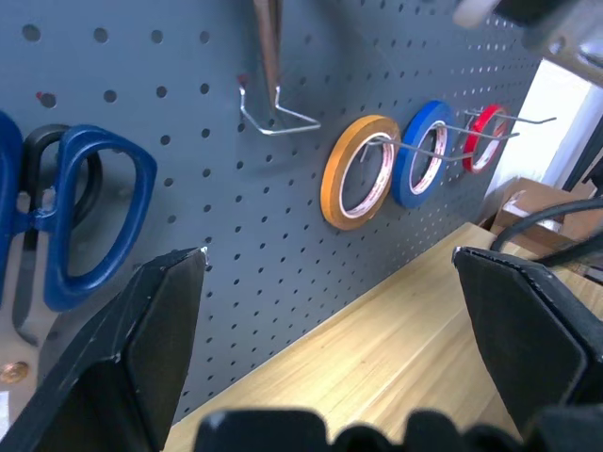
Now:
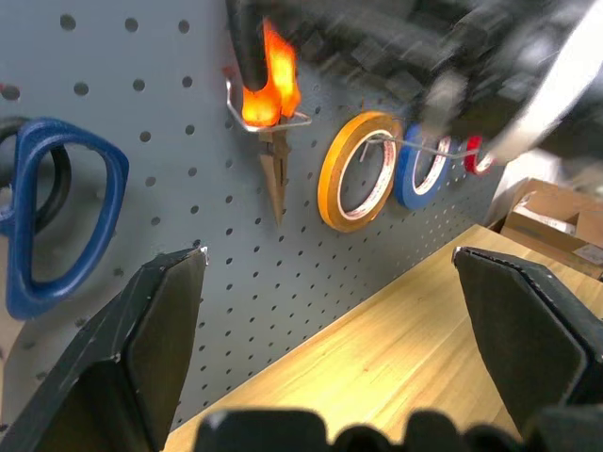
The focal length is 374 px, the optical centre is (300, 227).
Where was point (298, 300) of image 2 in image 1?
[299, 295]
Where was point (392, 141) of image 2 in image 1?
[391, 143]
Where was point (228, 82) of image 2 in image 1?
[242, 89]
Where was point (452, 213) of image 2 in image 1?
[445, 211]
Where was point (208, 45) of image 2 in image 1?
[225, 54]
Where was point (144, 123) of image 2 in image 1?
[165, 127]
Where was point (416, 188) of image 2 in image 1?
[413, 188]
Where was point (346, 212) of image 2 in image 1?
[346, 210]
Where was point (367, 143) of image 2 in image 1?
[368, 145]
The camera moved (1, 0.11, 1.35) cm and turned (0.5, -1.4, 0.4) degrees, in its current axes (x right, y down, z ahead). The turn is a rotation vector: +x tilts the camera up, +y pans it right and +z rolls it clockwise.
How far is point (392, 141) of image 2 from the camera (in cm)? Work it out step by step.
In image 1: (391, 143)
Lens distortion: small
Without the rotation = (391, 143) rotated by (-0.5, 1.4, -0.4) degrees = (400, 145)
Parallax in x = 400 − 392 = 8 px, too small to triangulate
Estimated depth ≈ 32.5 cm
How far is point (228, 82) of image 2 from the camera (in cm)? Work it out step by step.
In image 1: (242, 89)
Lens distortion: small
Without the rotation = (242, 89) rotated by (-0.5, 1.4, -0.4) degrees = (251, 94)
Parallax in x = 251 − 228 = 23 px
Pixels from centre = 251 − 300 = -49 px
Depth = (focal length × move right − pixels from centre × move ahead) ÷ parallax = (374 × 1 − (-49) × 1.35) ÷ 23 = (374 − (-66.15)) ÷ 23 = 440.15 ÷ 23 = 19.1 cm
